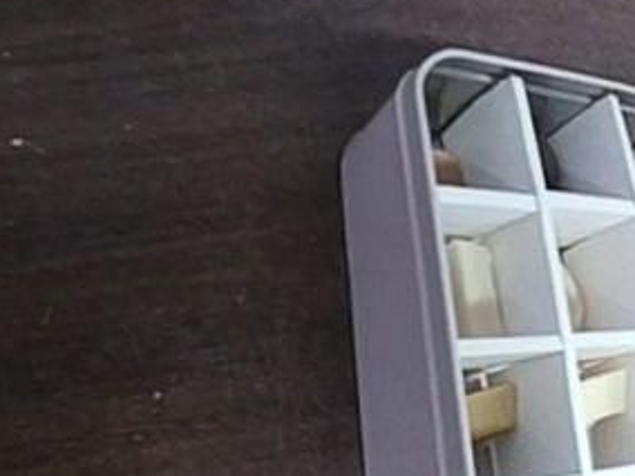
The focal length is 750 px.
What's the depth of the box at <405, 383> in this frame, in m? Tell me briefly. The box at <405, 383> sits about 0.209m away.
Is it the surface at <434, 271> or the surface at <269, 244> that's farther from the camera? Tell me briefly. The surface at <269, 244>.
Where along the depth axis is the surface at <349, 41>, counting from the camera, in m? Tell me briefly. It's 0.289m away.
